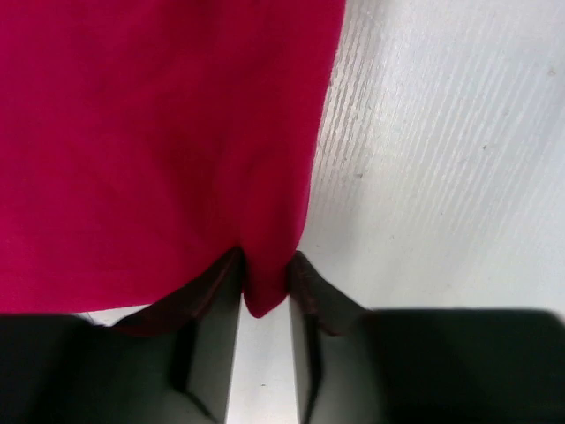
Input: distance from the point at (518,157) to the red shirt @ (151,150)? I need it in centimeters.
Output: 15.2 cm
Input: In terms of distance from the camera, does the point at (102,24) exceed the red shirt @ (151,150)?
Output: nope
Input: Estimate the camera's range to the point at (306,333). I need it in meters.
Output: 0.076 m
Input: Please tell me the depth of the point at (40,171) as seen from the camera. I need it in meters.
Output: 0.127 m
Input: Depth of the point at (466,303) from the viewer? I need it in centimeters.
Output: 18.4 cm
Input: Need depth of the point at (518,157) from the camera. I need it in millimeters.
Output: 148 mm
